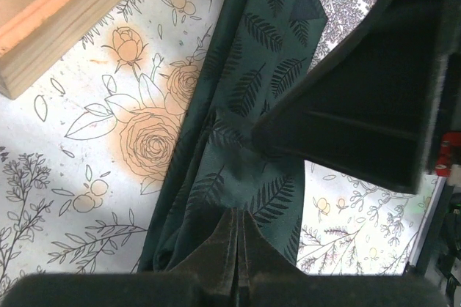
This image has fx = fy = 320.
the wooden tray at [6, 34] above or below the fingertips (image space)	above
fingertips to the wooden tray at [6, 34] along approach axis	2cm
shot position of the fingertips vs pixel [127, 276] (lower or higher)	higher
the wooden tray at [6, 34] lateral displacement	8cm left
